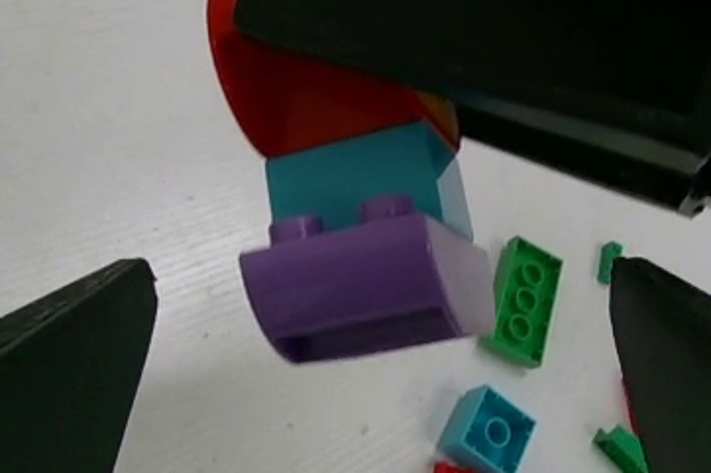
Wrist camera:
In image pixel coordinates, with x growing rightward, does the purple brick seen at column 385, row 283 have a smaller x value than the green brick seen at column 525, row 283?
Answer: yes
Which of the green brick seen at column 525, row 283 or the purple brick seen at column 385, row 283 would come nearer the other if slid rightward in the camera's view?
Answer: the purple brick
